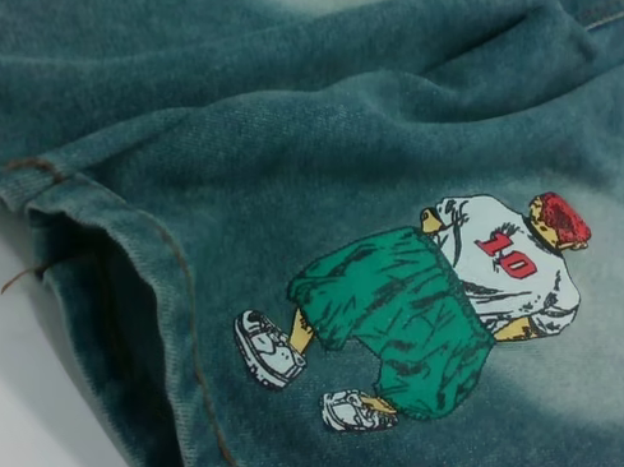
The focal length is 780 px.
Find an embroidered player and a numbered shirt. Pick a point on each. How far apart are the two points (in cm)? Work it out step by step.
Embroidered player: pixel (458, 283), depth ≈ 25.3 cm
Numbered shirt: pixel (512, 277), depth ≈ 26.5 cm
Gap in the image plane ≈ 2.1 cm
Depth gap = 26.5 - 25.3 = 1.2 cm
Straight-line distance = √(gap in the image plane² + depth gap²) = √(2.1² + 1.2²) = 2.4 cm
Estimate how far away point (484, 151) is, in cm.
27.9
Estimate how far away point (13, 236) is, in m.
0.21
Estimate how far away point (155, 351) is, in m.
0.20
